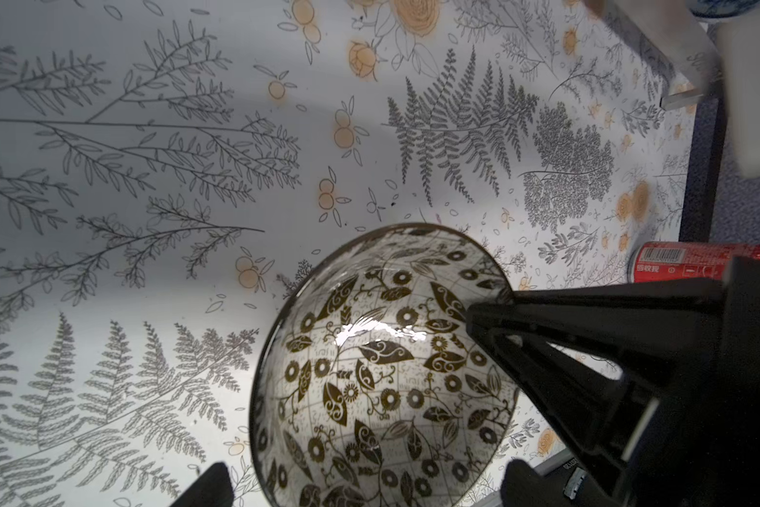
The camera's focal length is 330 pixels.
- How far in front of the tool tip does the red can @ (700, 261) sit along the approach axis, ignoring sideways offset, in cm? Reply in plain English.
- Only counting the approach direction, the red can @ (700, 261) is forward of the fingertip plane by 25.8 cm.
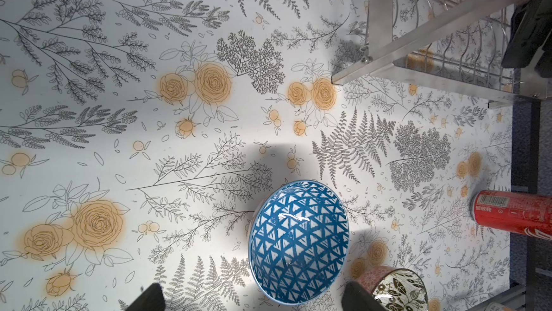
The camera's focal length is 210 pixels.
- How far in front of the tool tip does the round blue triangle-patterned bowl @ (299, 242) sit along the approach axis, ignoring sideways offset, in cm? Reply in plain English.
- Only counting the approach direction, the round blue triangle-patterned bowl @ (299, 242) is forward of the fingertip plane by 13.5 cm.
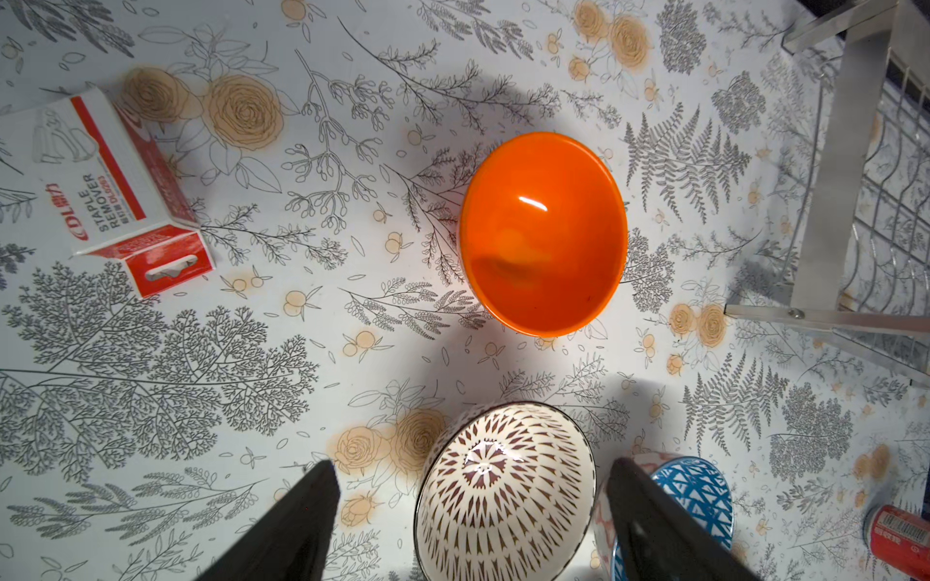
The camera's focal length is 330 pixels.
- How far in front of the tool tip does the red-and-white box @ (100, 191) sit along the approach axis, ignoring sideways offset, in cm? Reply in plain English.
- Only counting the approach direction, the red-and-white box @ (100, 191) is forward of the fingertip plane by 8.7 cm.
